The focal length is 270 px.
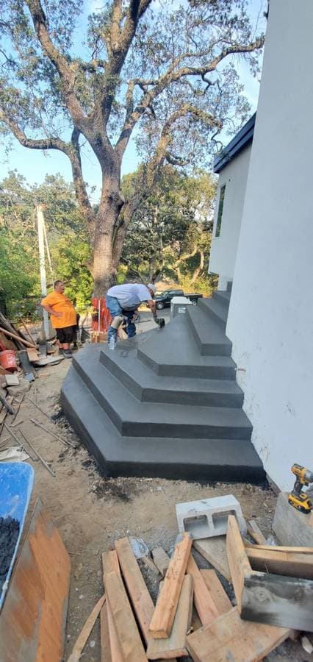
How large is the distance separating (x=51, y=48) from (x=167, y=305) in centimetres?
1221

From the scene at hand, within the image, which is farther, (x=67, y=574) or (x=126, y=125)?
(x=126, y=125)

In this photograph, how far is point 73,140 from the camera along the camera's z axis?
9141 millimetres

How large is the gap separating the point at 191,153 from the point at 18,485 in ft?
38.5

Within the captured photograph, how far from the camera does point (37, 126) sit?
27.5 ft

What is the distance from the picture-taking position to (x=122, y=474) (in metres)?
2.66

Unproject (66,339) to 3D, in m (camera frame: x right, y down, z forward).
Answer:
(-2.11, 0.20, 6.22)

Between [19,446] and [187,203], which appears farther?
[187,203]

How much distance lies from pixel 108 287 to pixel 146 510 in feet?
26.1

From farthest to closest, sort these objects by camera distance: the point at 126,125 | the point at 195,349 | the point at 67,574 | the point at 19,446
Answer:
the point at 126,125 → the point at 195,349 → the point at 19,446 → the point at 67,574

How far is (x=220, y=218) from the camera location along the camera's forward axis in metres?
7.98

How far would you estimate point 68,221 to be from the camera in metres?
16.9

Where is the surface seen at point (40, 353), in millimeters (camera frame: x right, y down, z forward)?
(-2710, 525, 6227)

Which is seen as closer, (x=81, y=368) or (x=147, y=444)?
(x=147, y=444)

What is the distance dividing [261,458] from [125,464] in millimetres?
1344

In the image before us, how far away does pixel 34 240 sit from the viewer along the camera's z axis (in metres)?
15.0

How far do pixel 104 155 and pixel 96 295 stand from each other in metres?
4.36

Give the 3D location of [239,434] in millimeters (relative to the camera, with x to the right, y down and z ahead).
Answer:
(882, 1101, 2836)

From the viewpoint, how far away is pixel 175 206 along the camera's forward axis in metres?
19.0

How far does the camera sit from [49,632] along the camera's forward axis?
1.36 meters

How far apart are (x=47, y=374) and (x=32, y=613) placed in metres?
4.22

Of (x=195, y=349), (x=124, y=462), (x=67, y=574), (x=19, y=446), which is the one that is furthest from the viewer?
(x=195, y=349)

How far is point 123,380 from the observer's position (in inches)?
141
